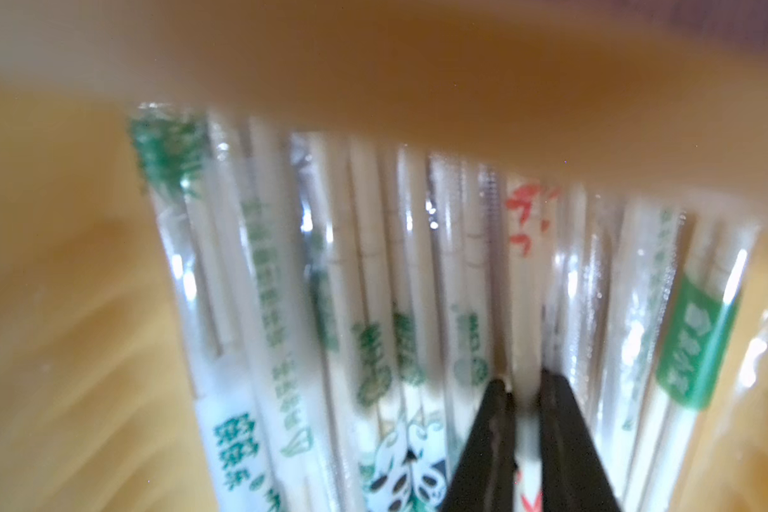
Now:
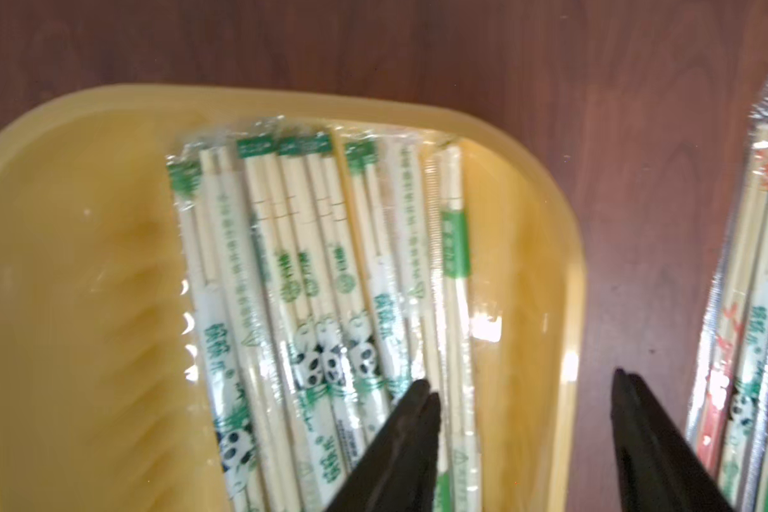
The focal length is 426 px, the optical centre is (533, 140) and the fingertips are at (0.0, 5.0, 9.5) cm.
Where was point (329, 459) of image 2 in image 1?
out of view
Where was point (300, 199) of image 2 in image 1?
[412, 221]
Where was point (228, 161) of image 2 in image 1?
[267, 131]
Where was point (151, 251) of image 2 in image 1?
[117, 271]
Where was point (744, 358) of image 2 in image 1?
out of view
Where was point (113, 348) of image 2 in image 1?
[61, 446]
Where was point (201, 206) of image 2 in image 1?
[209, 218]
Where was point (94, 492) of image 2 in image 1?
out of view
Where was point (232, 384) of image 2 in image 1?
[260, 495]
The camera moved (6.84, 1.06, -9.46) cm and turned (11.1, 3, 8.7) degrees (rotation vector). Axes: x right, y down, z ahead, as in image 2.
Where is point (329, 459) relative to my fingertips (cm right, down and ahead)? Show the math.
Match in image 1: out of view, so can't triangulate
Depth by eye ≈ 18.4 cm
Right of the camera ≈ -8.8 cm
Down from the camera ≈ 12.9 cm
Offset = (right, down, depth) - fingertips = (-8.8, 12.9, 18.4) - (0.0, 5.0, 9.5) = (-8.8, 7.9, 8.9) cm
Between the fingers? no
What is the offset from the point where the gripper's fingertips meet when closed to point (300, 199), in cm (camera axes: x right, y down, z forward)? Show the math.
Match in image 1: (412, 221)
Lens distortion: small
Corrected for the turn = (412, 221) rotated by (-11.1, -3, -8.7) degrees = (400, 334)
Parallax in y = 334 - 199 = 135 px
Pixels from centre = 334 - 140 = 194 px
Depth = (focal length × move down - pixels from centre × move ahead) / parallax = (426 × 1.06 - 194 × (-9.46)) / 135 = (451.56 - (-1835.24)) / 135 = 2286.8 / 135 = 16.9 cm
Right of the camera ≈ -9.2 cm
Down from the camera ≈ 2.2 cm
Offset = (right, down, depth) - fingertips = (-9.2, 2.2, 16.9) - (0.0, 5.0, 9.5) = (-9.2, -2.8, 7.4) cm
Between the fingers? no
